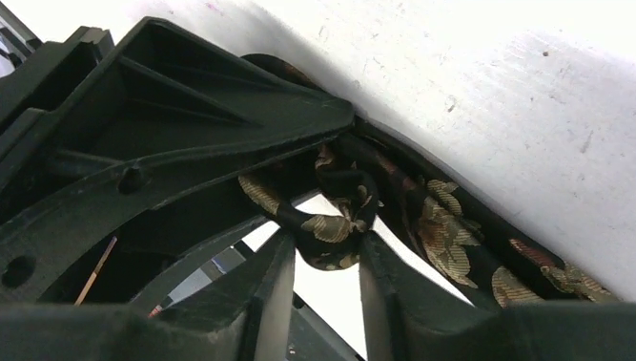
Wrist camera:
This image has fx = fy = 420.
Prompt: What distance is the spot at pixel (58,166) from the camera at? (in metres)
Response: 0.112 m.

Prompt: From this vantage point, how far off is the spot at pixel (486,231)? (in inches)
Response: 5.4 in.

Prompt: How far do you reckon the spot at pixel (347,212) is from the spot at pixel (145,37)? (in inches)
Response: 3.7 in.

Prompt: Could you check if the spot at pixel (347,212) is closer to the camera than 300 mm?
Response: Yes.

